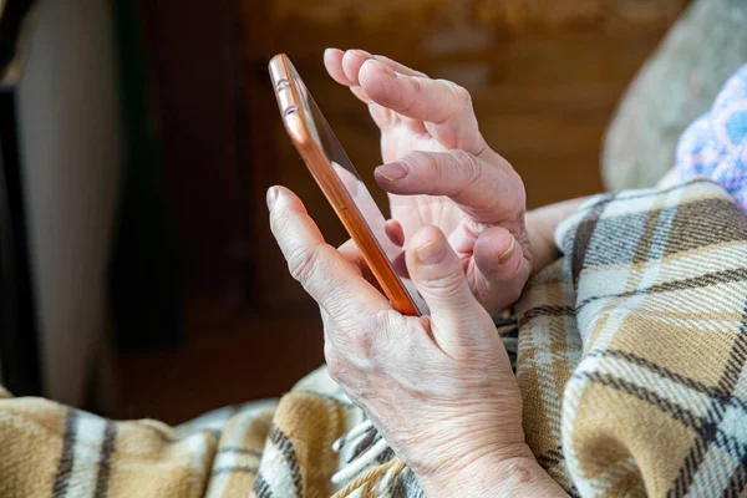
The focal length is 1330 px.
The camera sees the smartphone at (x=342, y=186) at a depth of 0.58 m.
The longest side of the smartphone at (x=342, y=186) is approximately 0.14 m.
